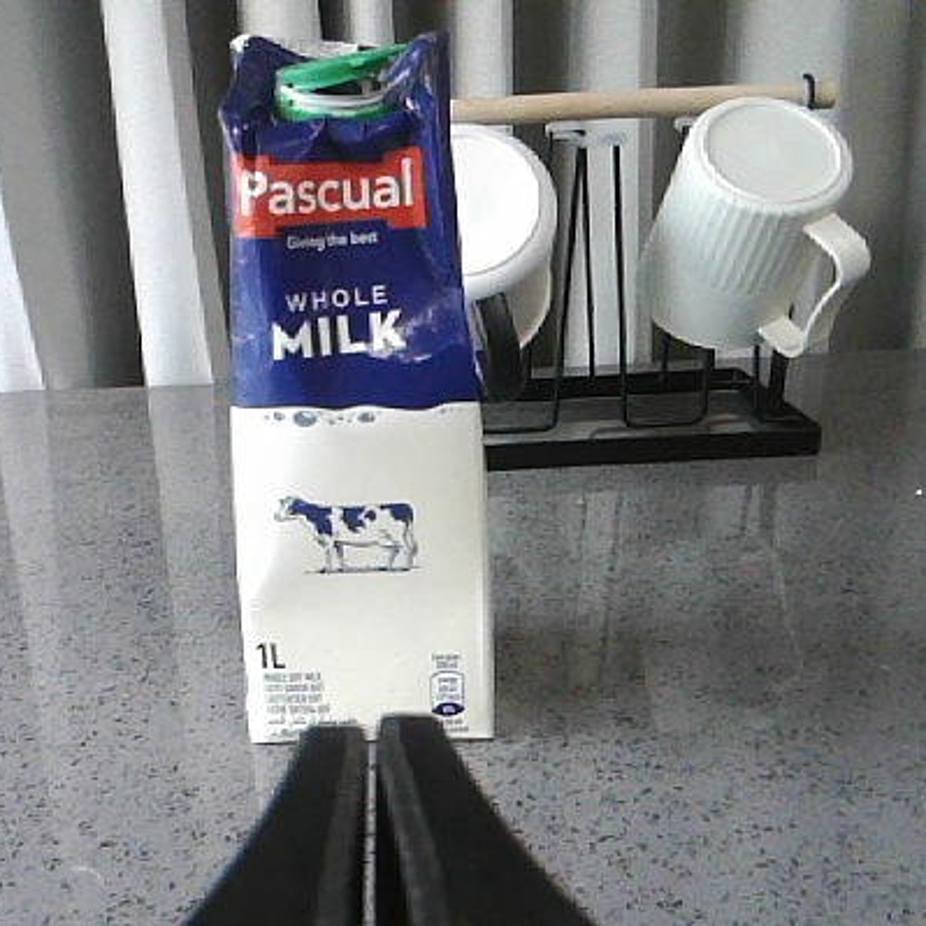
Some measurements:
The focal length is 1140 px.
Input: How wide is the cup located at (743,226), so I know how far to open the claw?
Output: Close to 99 millimeters.
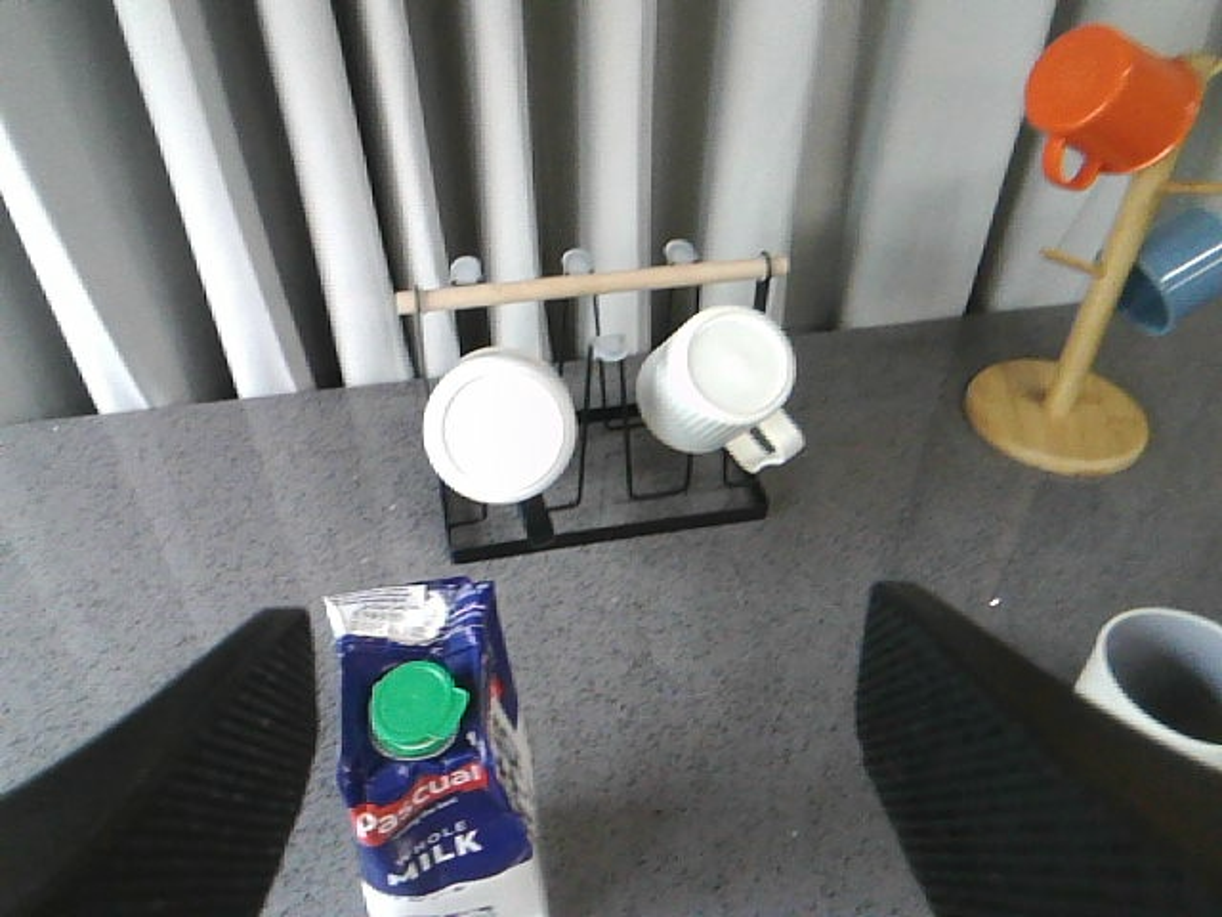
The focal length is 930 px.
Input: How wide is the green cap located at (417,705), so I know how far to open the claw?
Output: Close to 34 millimeters.
